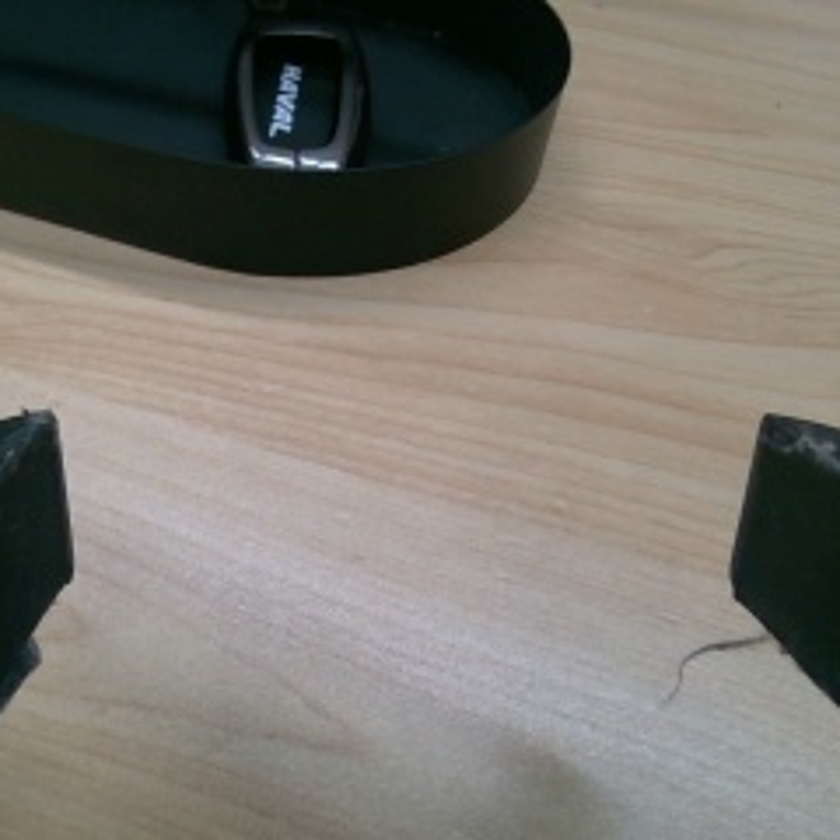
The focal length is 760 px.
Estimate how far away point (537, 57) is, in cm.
23.7
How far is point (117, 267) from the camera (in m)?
0.189
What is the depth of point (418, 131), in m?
0.233
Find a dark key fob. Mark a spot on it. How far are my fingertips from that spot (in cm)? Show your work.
Where the fingertips would meet: pixel (395, 463), depth ≈ 11.2 cm
Dark key fob: pixel (295, 68), depth ≈ 22.1 cm
Forward = object depth - fingertip depth = 22.1 - 11.2 = 10.9 cm
Right of the fingertips ≈ -2.0 cm
Down from the fingertips ≈ -10.9 cm
Distance = √(forward² + right² + down²) = √(10.9² + (-2.0)² + (-10.9)²) = 15.5 cm
